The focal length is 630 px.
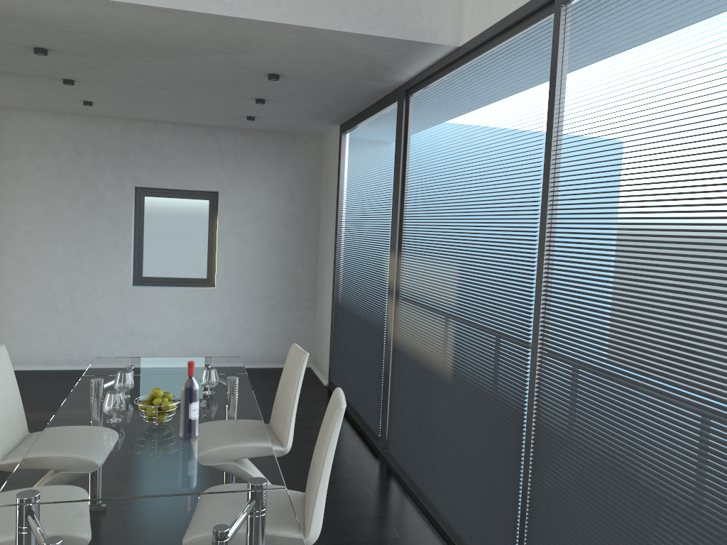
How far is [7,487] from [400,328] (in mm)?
2716

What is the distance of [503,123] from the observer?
10.0ft

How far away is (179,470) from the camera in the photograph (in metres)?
2.32

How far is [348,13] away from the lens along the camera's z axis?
11.0 feet

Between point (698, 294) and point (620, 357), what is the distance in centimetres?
40

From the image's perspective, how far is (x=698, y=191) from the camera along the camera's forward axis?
1.82 meters

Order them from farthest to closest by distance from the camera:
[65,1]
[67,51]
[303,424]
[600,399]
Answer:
1. [303,424]
2. [67,51]
3. [65,1]
4. [600,399]

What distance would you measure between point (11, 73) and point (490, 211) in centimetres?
387

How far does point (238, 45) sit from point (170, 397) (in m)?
2.08

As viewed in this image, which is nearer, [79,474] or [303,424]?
[79,474]

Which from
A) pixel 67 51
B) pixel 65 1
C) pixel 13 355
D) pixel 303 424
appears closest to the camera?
pixel 65 1

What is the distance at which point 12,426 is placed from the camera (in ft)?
10.4

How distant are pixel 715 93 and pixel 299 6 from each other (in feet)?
7.19

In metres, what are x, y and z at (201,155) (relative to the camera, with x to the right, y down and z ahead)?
(-1.78, -1.30, 6.94)

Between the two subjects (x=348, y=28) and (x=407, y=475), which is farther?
(x=407, y=475)

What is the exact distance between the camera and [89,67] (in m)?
4.43

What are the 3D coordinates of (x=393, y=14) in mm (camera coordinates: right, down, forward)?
(163, -1397, 3407)

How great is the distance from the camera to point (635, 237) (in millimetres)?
2073

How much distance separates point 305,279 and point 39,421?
126 inches

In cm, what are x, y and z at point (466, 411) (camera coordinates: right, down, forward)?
(53, 72, 328)

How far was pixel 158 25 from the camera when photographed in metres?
3.41

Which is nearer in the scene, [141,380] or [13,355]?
[141,380]

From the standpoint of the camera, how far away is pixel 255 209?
7.14m
